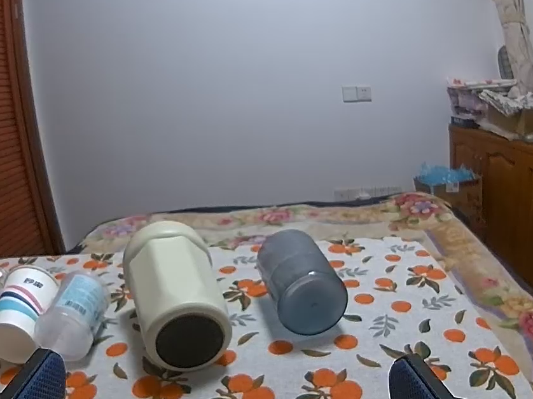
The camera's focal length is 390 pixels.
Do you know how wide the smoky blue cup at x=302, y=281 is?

roughly 6.0 cm

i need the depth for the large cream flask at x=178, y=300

It's roughly 28.5 cm from the lens.

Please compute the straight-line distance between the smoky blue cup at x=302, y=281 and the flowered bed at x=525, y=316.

Approximately 68.1 cm.

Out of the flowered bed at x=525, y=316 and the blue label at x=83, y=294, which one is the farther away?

The flowered bed is deeper.

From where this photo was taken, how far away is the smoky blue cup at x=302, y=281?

Around 31.8 cm.

